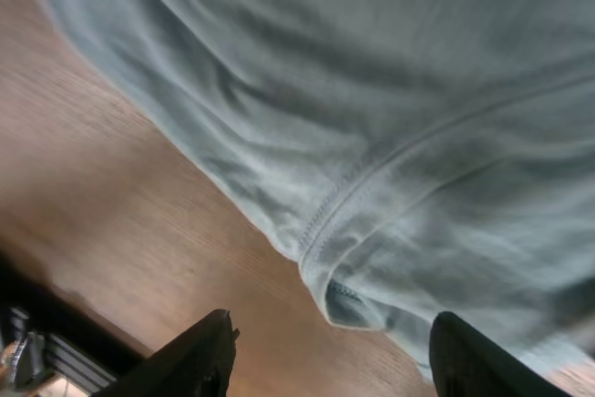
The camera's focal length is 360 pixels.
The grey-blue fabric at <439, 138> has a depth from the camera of 13 cm.
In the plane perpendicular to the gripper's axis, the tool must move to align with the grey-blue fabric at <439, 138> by 4 cm to the right and 4 cm up.
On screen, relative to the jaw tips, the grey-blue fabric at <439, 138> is higher.
